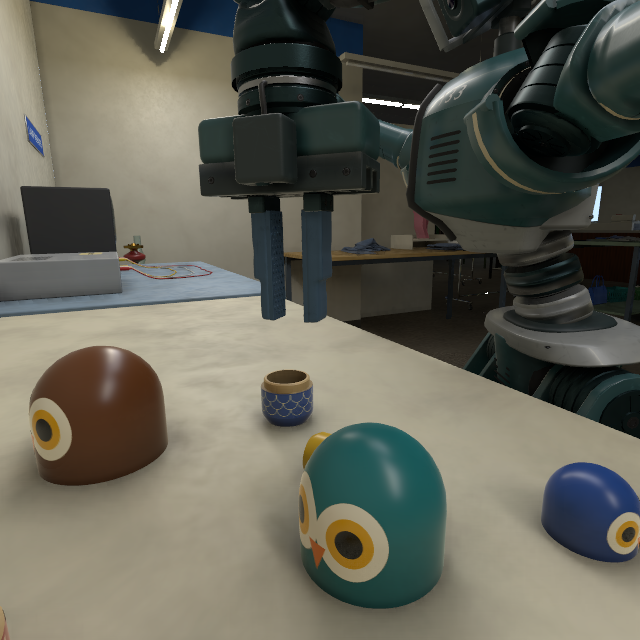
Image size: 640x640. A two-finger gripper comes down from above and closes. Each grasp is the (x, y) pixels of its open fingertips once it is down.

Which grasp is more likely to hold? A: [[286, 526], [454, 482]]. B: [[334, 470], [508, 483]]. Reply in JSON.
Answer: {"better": "A", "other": "slips"}

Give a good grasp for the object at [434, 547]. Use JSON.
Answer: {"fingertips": [[278, 492], [470, 514]]}

